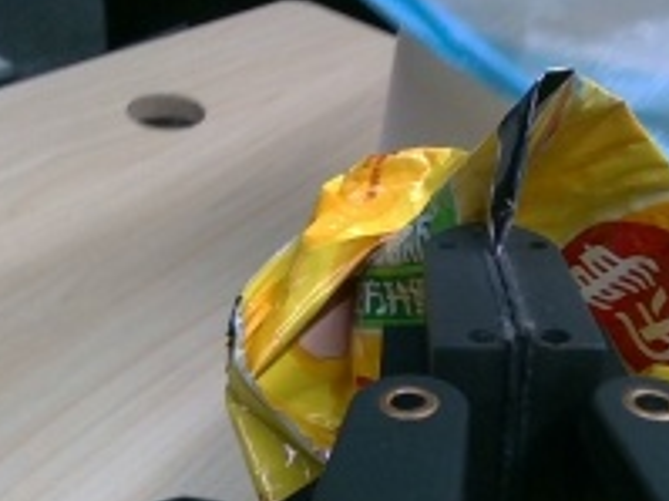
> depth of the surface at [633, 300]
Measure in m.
Estimated at 0.130 m.
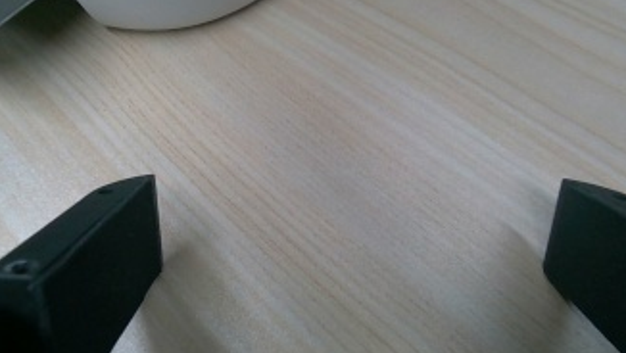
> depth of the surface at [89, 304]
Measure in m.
Estimated at 0.062 m.
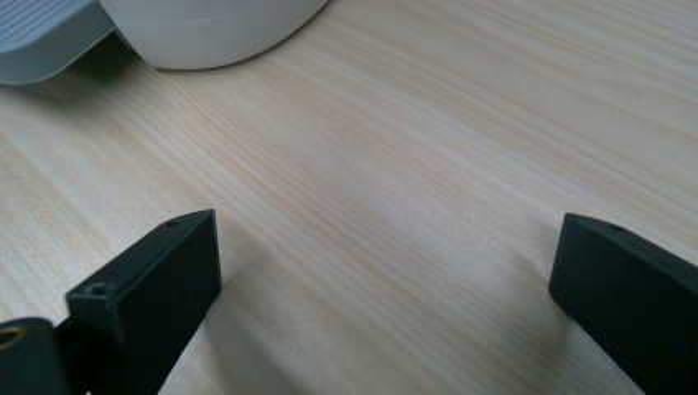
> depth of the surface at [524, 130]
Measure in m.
Estimated at 0.125 m.
